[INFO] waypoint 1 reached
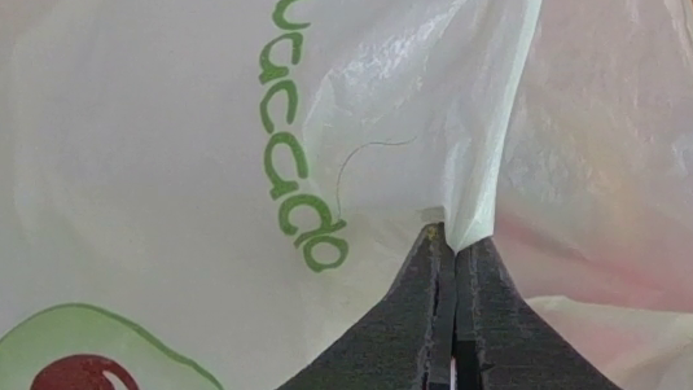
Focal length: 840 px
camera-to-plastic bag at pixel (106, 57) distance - 215mm.
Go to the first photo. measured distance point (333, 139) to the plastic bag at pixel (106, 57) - 69mm.
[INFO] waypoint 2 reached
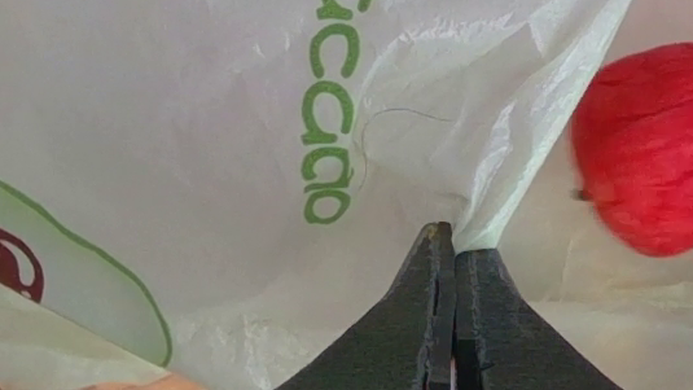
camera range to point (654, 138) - 240mm.
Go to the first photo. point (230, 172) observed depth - 196mm.
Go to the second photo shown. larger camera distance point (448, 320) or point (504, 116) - Point (504, 116).
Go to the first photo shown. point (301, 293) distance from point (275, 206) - 20mm.
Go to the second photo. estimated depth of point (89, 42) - 158mm.
